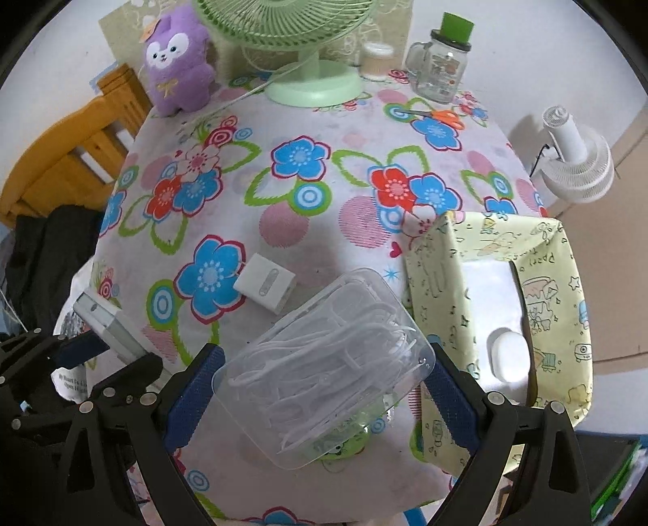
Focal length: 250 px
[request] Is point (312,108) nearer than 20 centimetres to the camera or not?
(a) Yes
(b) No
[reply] b
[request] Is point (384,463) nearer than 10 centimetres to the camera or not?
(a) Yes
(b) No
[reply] b
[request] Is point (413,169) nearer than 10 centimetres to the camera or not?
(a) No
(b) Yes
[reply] a
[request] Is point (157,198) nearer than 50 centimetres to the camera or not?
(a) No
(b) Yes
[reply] b
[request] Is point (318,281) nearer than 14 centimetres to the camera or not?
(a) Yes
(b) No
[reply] b
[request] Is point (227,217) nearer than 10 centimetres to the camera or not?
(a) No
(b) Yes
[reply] a
